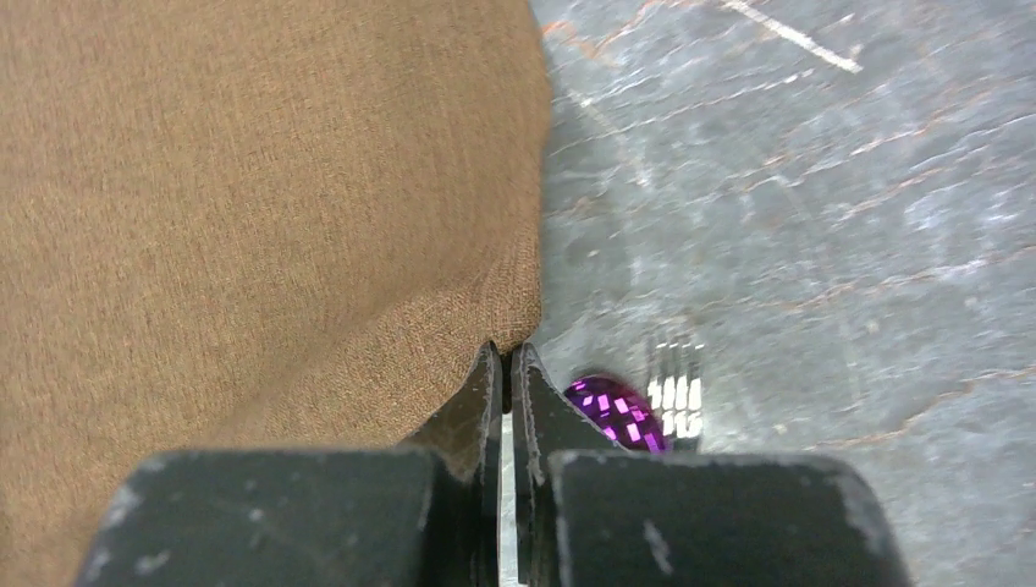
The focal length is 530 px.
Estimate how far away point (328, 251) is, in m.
0.25
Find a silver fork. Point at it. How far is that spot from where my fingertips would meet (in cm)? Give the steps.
Where the fingertips would meet: pixel (509, 355), depth: about 15.0 cm
Silver fork: pixel (674, 354), depth: about 22.9 cm
Forward = object depth - fingertip depth = 22.9 - 15.0 = 7.9 cm
Right of the fingertips: about 7.1 cm
Down from the fingertips: about 0.9 cm
Straight-line distance = sqrt(forward^2 + right^2 + down^2) = sqrt(7.9^2 + 7.1^2 + 0.9^2) = 10.7 cm
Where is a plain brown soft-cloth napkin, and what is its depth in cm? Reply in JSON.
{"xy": [271, 152], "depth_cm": 25.1}
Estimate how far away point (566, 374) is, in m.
0.23
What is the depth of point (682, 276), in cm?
23.0
